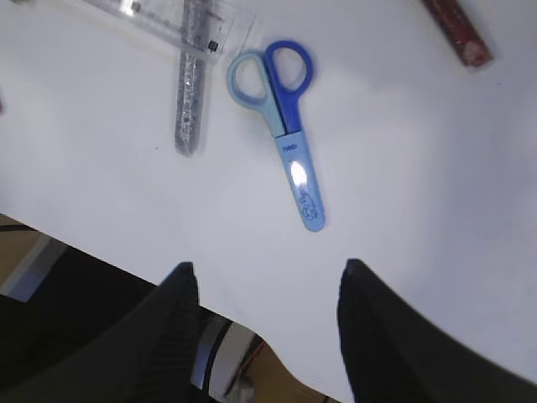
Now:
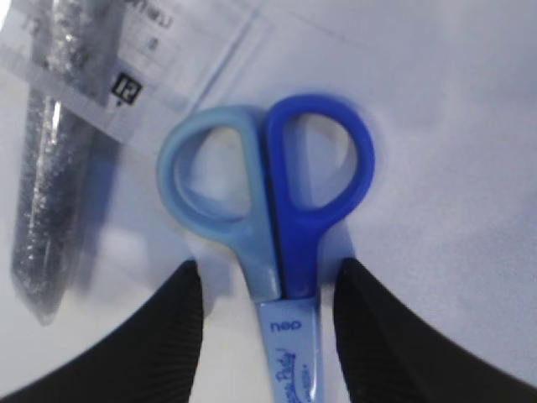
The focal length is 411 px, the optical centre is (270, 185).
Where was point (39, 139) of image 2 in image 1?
[185, 71]
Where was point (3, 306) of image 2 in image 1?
[169, 160]
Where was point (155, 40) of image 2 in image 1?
[220, 27]
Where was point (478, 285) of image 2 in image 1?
[376, 118]
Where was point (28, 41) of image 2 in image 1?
[180, 36]
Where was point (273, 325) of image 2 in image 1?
[284, 148]
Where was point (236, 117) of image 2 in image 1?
[254, 53]
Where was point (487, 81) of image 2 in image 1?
[350, 22]
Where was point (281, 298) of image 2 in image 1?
[285, 134]
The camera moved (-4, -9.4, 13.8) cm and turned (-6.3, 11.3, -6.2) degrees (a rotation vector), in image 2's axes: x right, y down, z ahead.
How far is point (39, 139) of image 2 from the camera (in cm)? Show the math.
In image 1: (185, 71)
Lens distortion: small
With the camera's turn undone = (185, 71) rotated by (6.3, -11.3, 6.2) degrees = (107, -3)
Shift in y = -3 - 139 = -142 px
Pixels from centre = -3 - 185 = -188 px
Depth = (focal length * move down - pixels from centre * move ahead) / shift = (411 * (-9.4) - (-188) * 13.8) / (-142) = (-3863.4 - (-2594.4)) / (-142) = -1269 / (-142) = 8.9 cm
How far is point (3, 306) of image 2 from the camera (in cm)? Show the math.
In image 1: (169, 160)
Lens distortion: small
With the camera's turn undone = (169, 160) rotated by (6.3, -11.3, 6.2) degrees = (81, 94)
Shift in y = 94 - 306 = -212 px
Pixels from centre = 94 - 185 = -91 px
Depth = (focal length * move down - pixels from centre * move ahead) / shift = (411 * (-9.4) - (-91) * 13.8) / (-212) = (-3863.4 - (-1255.8)) / (-212) = -2607.6 / (-212) = 12.3 cm
